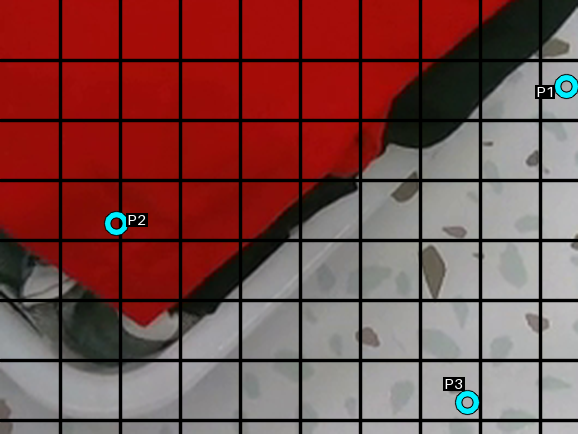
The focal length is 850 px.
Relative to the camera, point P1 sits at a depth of 44 centimetres.
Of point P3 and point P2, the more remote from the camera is point P3.
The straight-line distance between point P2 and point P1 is 29 centimetres.
